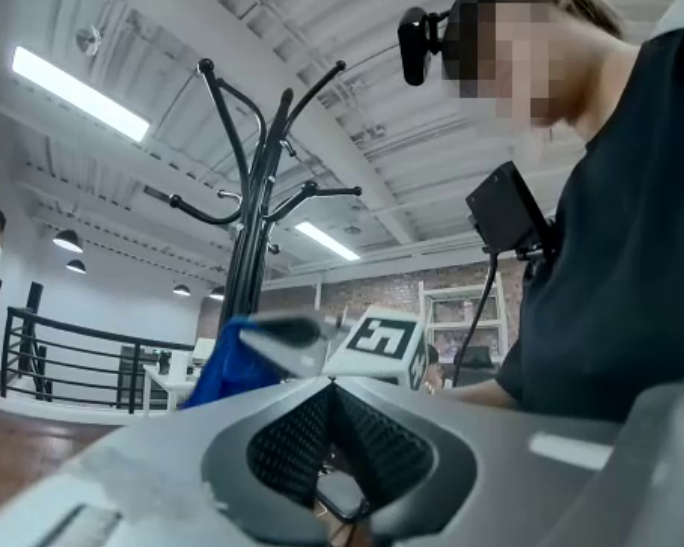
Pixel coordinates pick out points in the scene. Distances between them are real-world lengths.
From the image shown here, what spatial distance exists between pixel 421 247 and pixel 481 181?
126.0cm

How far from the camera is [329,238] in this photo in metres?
2.685

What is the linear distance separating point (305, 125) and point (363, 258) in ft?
8.491

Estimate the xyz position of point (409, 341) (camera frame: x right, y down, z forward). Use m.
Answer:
(0.054, 0.055, 0.179)

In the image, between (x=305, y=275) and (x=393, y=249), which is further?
(x=305, y=275)

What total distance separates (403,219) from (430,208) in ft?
1.408

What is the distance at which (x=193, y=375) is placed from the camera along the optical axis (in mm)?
1701

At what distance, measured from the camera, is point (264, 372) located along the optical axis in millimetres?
232

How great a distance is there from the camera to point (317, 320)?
10.25 inches

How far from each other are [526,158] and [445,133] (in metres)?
0.860

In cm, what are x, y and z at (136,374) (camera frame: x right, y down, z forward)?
(-224.1, 116.1, 185.7)

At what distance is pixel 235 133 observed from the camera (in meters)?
0.274

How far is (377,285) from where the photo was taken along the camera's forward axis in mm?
3962

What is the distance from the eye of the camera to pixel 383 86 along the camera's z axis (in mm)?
1429

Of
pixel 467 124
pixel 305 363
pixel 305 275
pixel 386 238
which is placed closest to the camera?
pixel 305 363

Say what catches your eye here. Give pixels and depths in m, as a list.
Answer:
- cloth (229, 362): 0.212 m

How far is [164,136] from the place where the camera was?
1.720 meters

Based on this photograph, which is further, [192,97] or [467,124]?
[467,124]
